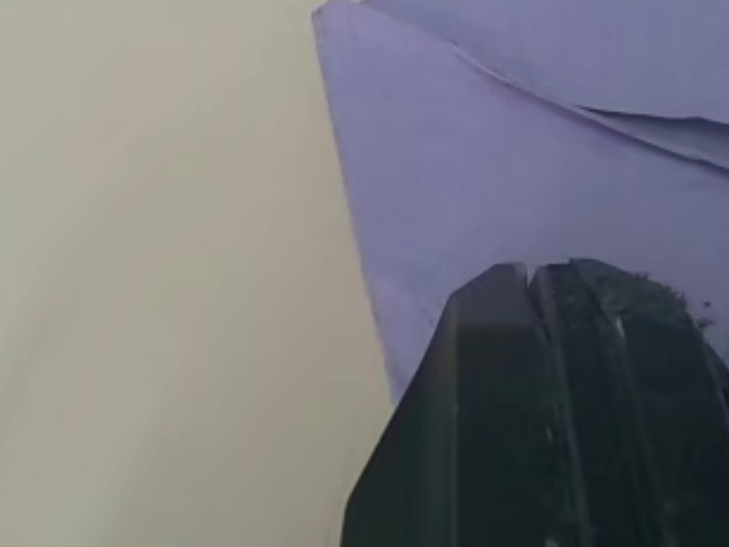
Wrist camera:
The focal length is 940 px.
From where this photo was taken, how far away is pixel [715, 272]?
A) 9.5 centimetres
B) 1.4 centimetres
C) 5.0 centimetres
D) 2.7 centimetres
A)
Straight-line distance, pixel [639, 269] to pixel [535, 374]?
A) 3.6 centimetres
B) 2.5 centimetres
A)
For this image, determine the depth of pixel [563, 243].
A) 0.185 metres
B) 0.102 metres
B)
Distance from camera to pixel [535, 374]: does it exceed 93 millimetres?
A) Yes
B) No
B)
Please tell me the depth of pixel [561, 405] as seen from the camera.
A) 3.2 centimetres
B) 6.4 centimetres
B)
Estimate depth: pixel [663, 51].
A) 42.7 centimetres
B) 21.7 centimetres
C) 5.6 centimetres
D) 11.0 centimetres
D)
